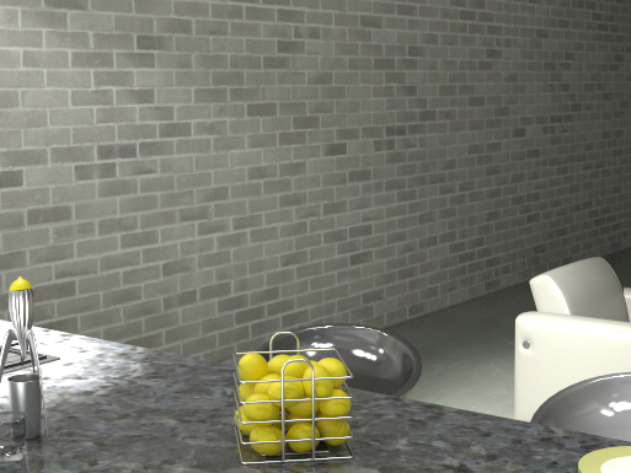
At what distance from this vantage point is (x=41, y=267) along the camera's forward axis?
4897 millimetres

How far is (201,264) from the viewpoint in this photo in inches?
226

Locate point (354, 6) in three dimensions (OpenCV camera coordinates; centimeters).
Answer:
(24, -141, 665)

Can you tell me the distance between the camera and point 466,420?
6.61ft

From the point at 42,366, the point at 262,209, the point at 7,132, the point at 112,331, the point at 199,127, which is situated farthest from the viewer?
the point at 262,209

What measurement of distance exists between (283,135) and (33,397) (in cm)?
436

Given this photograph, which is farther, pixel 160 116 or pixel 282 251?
pixel 282 251

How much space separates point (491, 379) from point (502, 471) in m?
4.25

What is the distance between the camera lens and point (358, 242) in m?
6.87

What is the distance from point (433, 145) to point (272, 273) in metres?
1.87

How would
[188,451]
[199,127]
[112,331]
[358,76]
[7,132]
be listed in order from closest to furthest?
1. [188,451]
2. [7,132]
3. [112,331]
4. [199,127]
5. [358,76]

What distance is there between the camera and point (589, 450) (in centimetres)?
185

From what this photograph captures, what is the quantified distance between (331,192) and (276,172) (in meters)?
0.55

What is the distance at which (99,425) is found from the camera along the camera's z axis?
201 centimetres

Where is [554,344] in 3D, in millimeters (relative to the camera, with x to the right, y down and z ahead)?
(1070, 485, 4904)

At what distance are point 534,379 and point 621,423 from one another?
8.31ft

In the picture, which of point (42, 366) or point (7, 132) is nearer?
point (42, 366)

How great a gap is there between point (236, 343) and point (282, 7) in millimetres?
1890

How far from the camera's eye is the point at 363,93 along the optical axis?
6.79 metres

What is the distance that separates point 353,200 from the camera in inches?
267

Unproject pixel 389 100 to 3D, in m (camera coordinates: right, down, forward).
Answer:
(0.48, -0.88, 7.03)

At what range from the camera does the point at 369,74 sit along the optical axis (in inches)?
269

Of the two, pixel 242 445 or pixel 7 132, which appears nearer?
pixel 242 445
